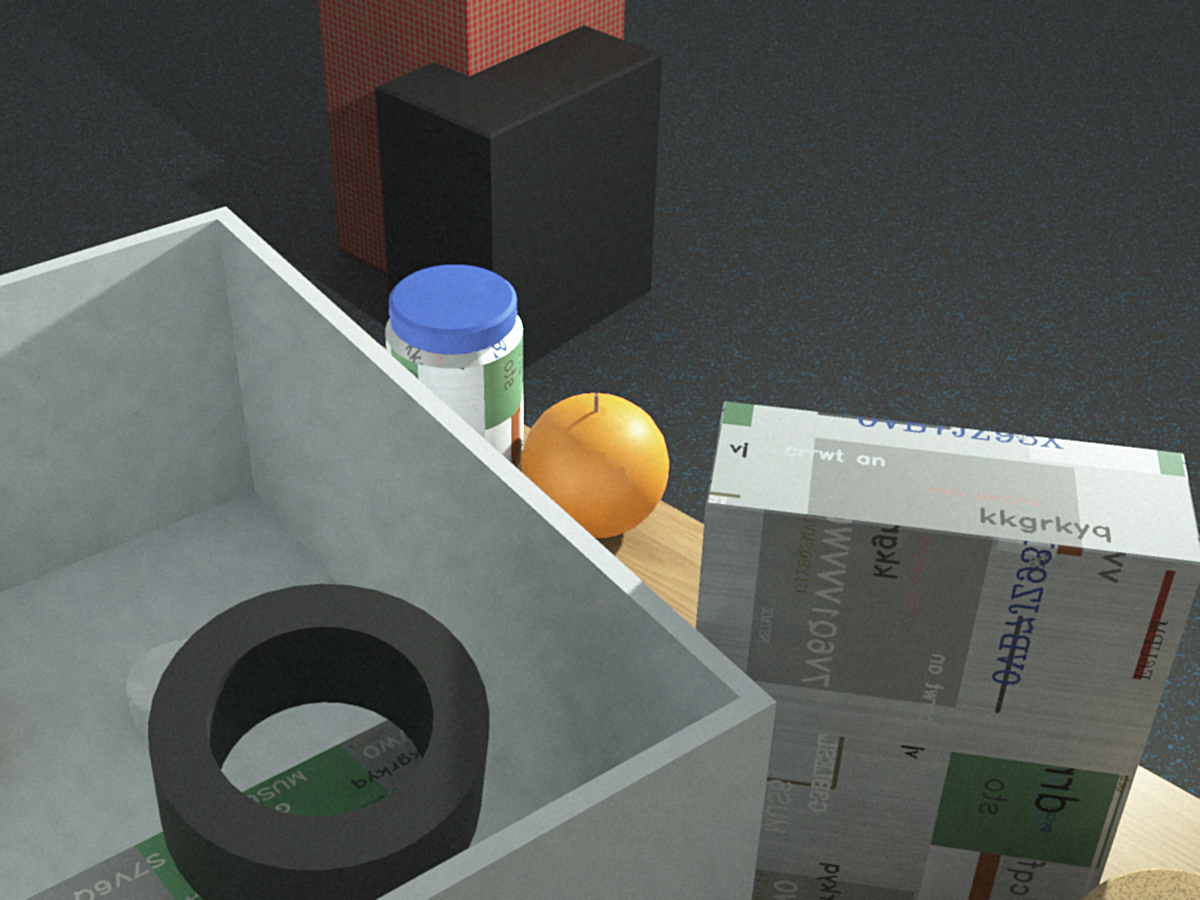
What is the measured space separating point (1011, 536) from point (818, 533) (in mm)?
62

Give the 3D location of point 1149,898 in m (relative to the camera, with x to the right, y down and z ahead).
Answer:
(0.186, 0.152, 0.559)

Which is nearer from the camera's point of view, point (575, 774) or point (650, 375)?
point (575, 774)

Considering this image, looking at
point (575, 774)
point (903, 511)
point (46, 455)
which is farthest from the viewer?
point (46, 455)

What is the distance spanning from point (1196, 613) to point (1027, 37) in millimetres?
1580

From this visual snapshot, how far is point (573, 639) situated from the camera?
63.3 cm

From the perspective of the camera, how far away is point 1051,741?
0.58m

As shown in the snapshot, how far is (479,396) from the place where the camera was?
2.693ft

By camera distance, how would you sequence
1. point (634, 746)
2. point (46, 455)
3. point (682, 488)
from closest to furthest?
point (634, 746), point (46, 455), point (682, 488)

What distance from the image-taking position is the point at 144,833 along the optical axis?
70.4 cm

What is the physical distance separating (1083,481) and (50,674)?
486mm

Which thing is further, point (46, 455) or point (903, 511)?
point (46, 455)

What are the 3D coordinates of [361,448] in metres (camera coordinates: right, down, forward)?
(-0.107, -0.001, 0.741)

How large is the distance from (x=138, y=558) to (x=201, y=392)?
0.301 feet

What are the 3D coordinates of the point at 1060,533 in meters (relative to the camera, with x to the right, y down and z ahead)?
(0.149, 0.027, 0.534)

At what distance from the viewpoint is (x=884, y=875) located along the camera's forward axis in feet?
2.10

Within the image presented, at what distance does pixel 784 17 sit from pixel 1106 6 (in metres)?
0.65

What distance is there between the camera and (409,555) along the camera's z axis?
2.426 feet

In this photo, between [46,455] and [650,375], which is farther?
[650,375]

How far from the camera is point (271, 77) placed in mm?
2892

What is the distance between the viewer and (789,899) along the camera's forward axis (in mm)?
657

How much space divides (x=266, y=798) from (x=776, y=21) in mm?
2740

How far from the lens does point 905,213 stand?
2.56 meters
